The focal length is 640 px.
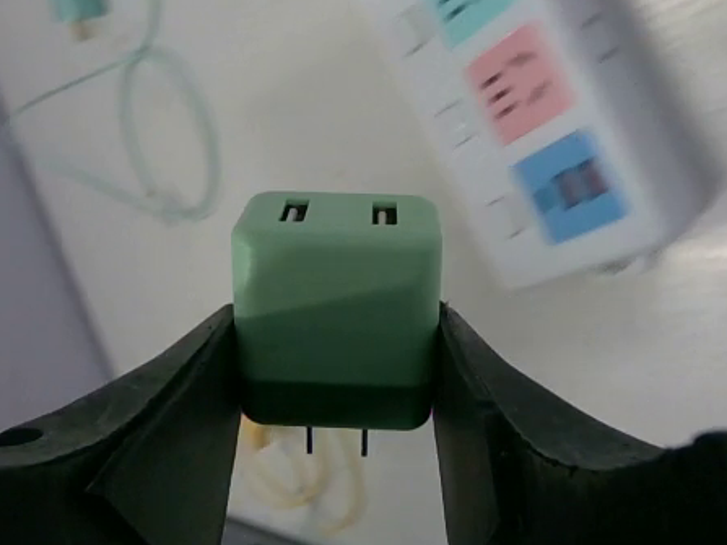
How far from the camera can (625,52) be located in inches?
8.70

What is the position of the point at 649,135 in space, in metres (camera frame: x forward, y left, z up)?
(0.214, -0.097, 0.046)

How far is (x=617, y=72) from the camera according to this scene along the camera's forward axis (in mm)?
214

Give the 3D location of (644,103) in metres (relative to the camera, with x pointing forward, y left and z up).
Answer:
(0.218, -0.098, 0.059)

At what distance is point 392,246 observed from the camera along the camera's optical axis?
0.120 meters

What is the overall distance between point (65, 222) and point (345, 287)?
2.196ft

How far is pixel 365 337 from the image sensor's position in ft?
0.416

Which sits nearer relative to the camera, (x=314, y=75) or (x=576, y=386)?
(x=576, y=386)

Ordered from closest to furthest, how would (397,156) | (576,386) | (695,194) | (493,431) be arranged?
1. (493,431)
2. (695,194)
3. (576,386)
4. (397,156)

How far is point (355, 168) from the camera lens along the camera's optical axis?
1.136ft

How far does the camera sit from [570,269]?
0.790ft

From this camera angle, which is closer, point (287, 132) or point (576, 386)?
point (576, 386)

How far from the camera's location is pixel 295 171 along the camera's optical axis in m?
0.385

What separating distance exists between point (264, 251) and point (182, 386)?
0.033 metres

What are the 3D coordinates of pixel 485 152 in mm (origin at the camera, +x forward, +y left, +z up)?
(248, -48, 47)

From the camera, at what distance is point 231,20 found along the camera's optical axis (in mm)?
376

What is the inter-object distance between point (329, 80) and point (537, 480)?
12.12 inches

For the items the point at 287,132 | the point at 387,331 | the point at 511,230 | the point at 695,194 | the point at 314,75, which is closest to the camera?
the point at 387,331

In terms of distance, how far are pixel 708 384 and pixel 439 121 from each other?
0.148m

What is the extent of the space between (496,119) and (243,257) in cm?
14.8

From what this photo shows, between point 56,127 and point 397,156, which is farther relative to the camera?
point 56,127

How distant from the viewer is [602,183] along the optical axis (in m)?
0.219

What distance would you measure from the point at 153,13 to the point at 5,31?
30.7 cm
